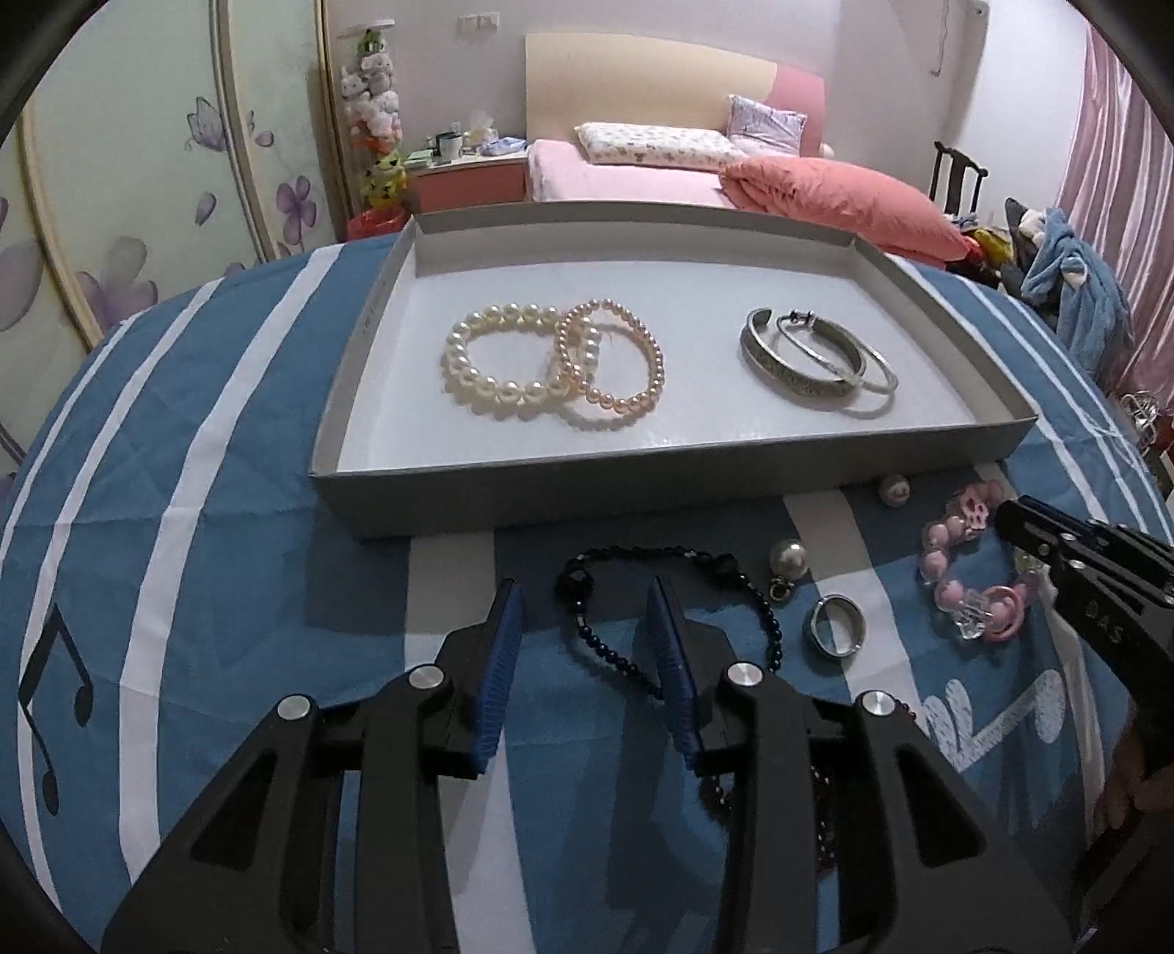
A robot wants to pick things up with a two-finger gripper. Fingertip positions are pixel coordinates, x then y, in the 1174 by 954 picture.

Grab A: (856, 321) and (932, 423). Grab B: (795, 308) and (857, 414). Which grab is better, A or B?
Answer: B

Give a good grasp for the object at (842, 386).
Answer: [[830, 357], [874, 369]]

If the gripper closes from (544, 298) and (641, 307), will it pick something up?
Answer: No

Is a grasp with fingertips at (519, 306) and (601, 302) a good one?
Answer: No

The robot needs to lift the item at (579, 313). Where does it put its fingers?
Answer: [[558, 305], [577, 430]]

